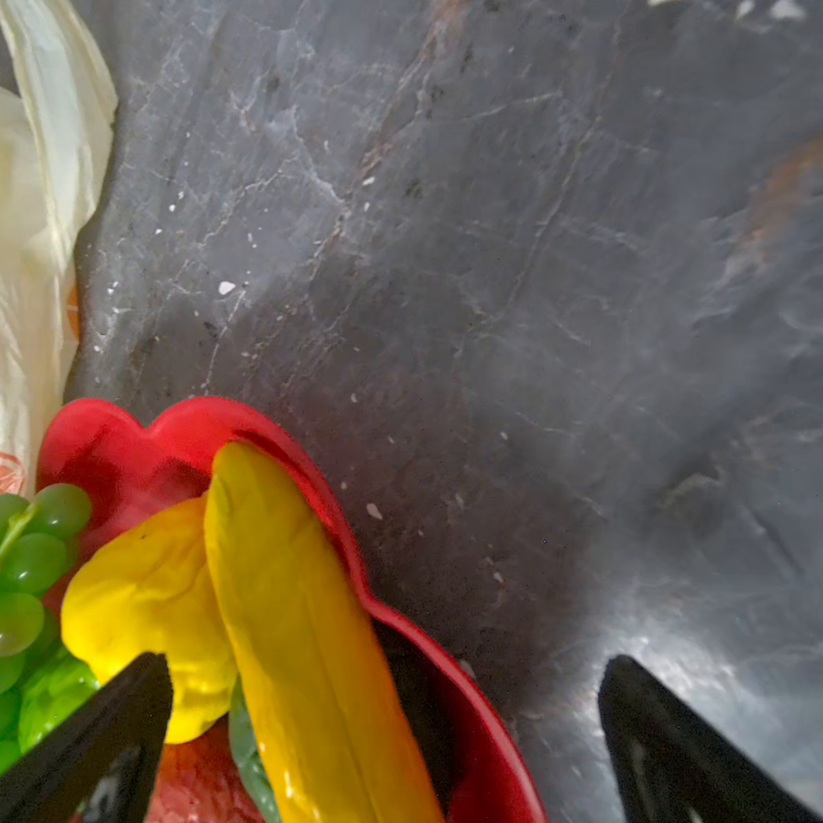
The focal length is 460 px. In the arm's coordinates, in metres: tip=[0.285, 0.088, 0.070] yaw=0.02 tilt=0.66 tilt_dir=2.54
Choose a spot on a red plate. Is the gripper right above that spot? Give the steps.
Red plate: pixel (138, 470)
Spot straight below the gripper: (485, 565)
Offset right in the picture: about -0.131 m
Offset up in the picture: about 0.021 m
Picture right, in the arm's axes = (cos(yaw), sin(yaw)) = (cos(0.02), sin(0.02)) = (1.000, 0.020)
Picture up, in the arm's axes = (-sin(yaw), cos(yaw)) = (-0.020, 1.000)
Move = offset right * picture right + offset up * picture up = -0.131 * (1.000, 0.020) + 0.021 * (-0.020, 1.000) = (-0.131, 0.018) m
Goal = tip + move = (0.285, 0.088) + (-0.131, 0.018) = (0.154, 0.106) m
Distance to move = sqrt((-0.131)^2 + 0.018^2) = 0.132 m
Lined up (within 0.02 m)? 0.132 >= 0.02, so no
